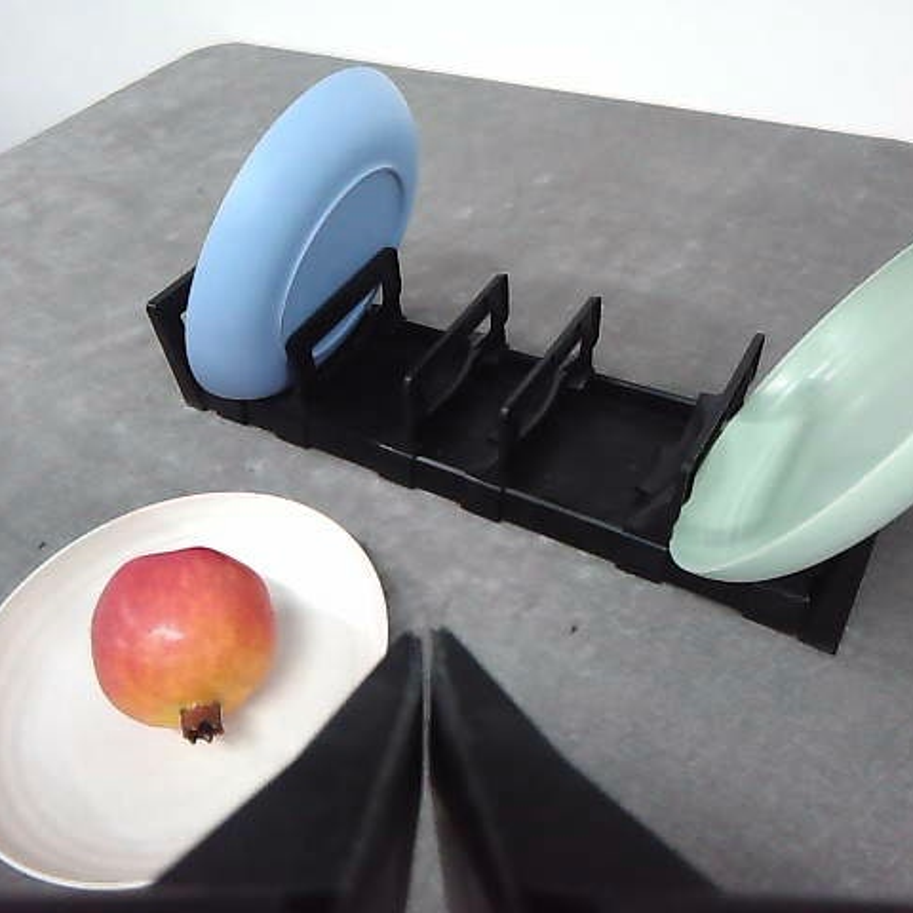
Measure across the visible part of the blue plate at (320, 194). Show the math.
Actual size: about 18.2 cm
Edges: (191, 368), (402, 98)
Apparent size = sqrt((402 - 191)^2 + (368 - 98)^2) = 343 px
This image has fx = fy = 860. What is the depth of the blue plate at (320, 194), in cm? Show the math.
Distance = focal length * actual size / apparent size = 860 * 18.2 / 343 = 45.6 cm
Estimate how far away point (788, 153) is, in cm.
68.5
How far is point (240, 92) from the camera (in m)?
0.913
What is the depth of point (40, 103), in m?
1.316
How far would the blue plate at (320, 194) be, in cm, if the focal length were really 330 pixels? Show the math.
Distance = focal length * actual size / apparent size = 330 * 18.2 / 343 = 17.5 cm
